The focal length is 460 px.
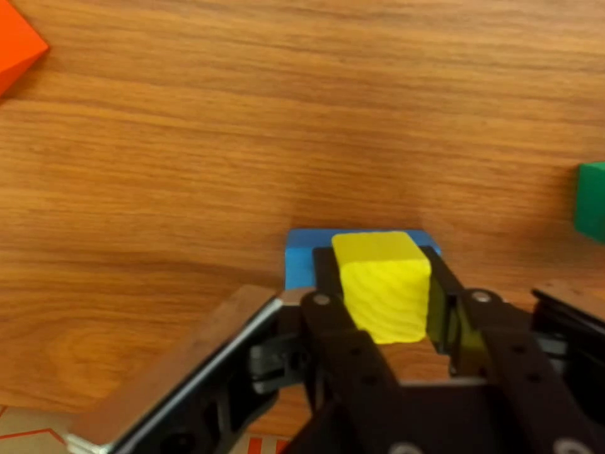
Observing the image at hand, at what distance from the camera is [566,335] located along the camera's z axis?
0.375 ft

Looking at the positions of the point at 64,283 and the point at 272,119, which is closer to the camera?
the point at 272,119

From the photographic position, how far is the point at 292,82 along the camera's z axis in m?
0.200

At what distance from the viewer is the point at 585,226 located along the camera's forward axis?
20.5 centimetres

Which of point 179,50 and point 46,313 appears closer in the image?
point 179,50

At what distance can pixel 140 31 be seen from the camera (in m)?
0.196

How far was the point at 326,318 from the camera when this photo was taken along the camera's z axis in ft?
0.382

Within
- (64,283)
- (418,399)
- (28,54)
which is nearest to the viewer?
(418,399)

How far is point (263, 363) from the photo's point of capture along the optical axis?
0.116m

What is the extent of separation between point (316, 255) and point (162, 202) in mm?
94

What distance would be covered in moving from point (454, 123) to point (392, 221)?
0.051 metres

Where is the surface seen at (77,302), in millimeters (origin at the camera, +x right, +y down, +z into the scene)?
(-114, 38, 233)

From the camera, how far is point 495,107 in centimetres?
20.1

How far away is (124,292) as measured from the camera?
0.758 feet

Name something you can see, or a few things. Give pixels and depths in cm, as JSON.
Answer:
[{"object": "yellow cube", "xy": [385, 289], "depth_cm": 14.8}]

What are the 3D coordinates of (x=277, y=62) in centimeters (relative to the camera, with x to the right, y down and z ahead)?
(-1.1, -7.1, 19.8)

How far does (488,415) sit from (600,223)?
0.146 m

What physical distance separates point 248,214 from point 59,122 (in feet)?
0.307
